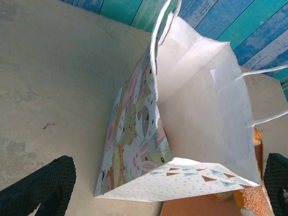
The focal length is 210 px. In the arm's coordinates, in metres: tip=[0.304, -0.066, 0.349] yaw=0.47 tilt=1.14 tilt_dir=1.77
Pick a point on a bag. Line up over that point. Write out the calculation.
Bag: pixel (200, 103)
Going straight down, the gripper lands at: (68, 214)
Error right in the image ≈ 0.157 m
Error up in the image ≈ 0.167 m
Image right, in the arm's axes = (cos(yaw), sin(yaw)) = (cos(0.47), sin(0.47)) = (0.892, 0.453)
Image up, in the arm's axes = (-sin(yaw), cos(yaw)) = (-0.453, 0.892)
Move = error right × image right + error up × image up = 0.157 × (0.892, 0.453) + 0.167 × (-0.453, 0.892) = (0.064, 0.220) m
Goal = tip + move = (0.304, -0.066) + (0.064, 0.220) = (0.368, 0.154) m
Distance to move = √(0.064² + 0.220²) = 0.229 m
Lined up before the move (within 0.02 m)? 0.229 ≥ 0.02, so no
